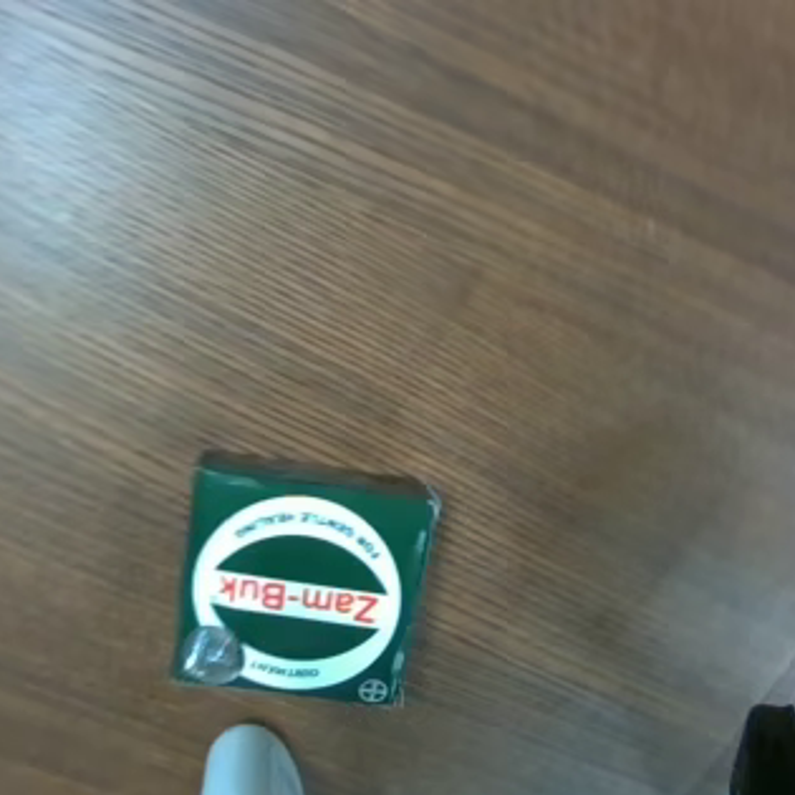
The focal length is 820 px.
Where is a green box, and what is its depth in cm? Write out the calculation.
Pixel: (309, 533)
Endpoints: (184, 565), (419, 595)
Span in the image = sqrt((419 - 184)**2 + (595 - 565)**2) = 237 px
Actual span ~ 6.4 cm
Depth = focal length * actual span / span in the image = 820 * 6.4 / 237 = 22.1 cm
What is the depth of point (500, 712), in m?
0.26
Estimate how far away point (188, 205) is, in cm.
22.9
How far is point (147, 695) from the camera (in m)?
0.26
